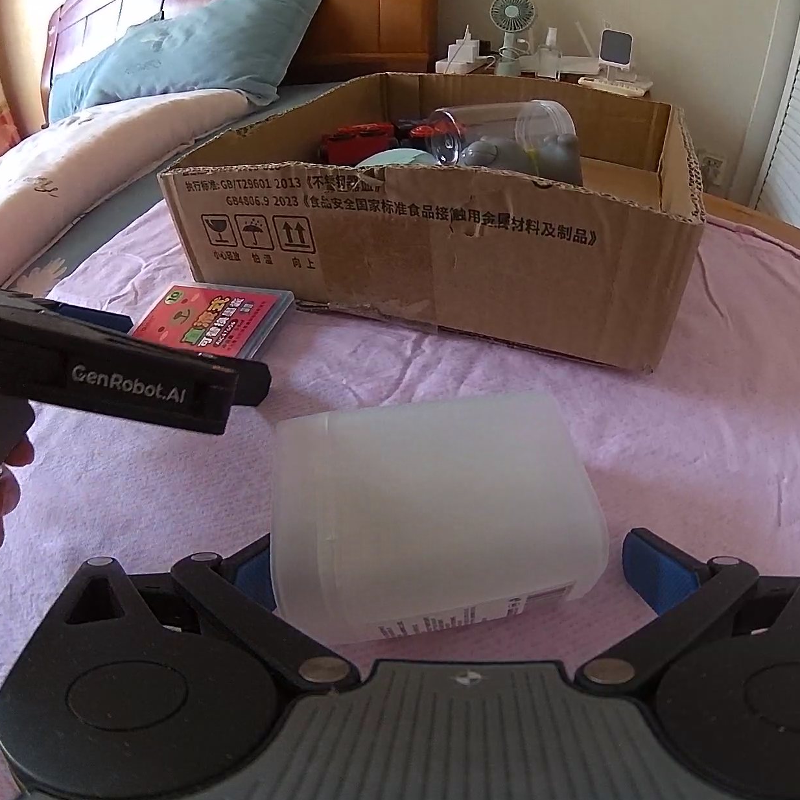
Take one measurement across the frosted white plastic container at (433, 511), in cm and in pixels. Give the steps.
Real size ≈ 5.7 cm
Edge pixels: (416, 403), (451, 627)
Size in the image = √((451 − 416)² + (627 − 403)²) = 227 px
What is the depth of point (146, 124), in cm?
55.7
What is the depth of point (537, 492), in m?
0.112
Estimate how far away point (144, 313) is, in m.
0.214
